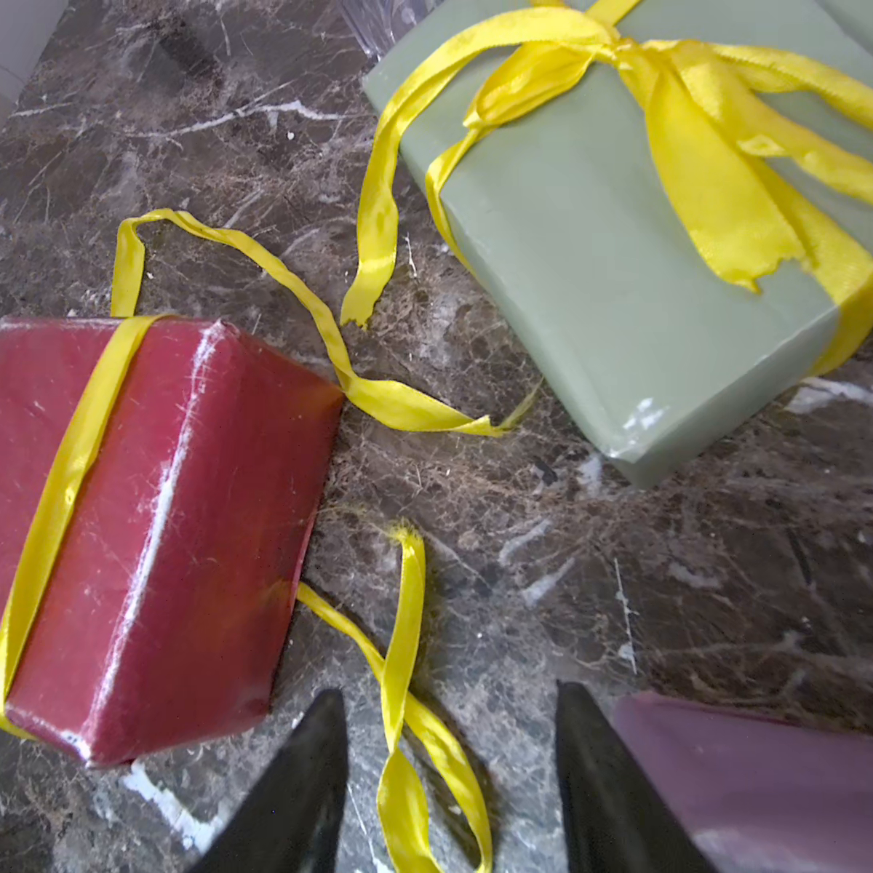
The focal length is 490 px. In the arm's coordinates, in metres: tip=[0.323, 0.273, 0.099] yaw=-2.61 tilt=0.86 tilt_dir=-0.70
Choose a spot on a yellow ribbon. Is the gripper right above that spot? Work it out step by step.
Yellow ribbon: pixel (751, 222)
Spot straight below the gripper: (539, 669)
Gap right in the picture: about 0.070 m
Gap up in the picture: about 0.099 m
Picture right, in the arm's axes = (cos(yaw), sin(yaw)) = (cos(-2.61), sin(-2.61)) = (-0.862, -0.507)
Picture up, in the arm's axes = (-sin(yaw), cos(yaw)) = (0.507, -0.862)
Move = gap right * picture right + gap up * picture up = 0.070 * (-0.862, -0.507) + 0.099 * (0.507, -0.862) = (-0.010, -0.121) m
New position = tip + move = (0.323, 0.273) + (-0.010, -0.121) = (0.313, 0.152) m
Length of the move = sqrt((-0.010)^2 + (-0.121)^2) = 0.121 m
Lined up (within 0.02 m)? 0.121 >= 0.02, so no
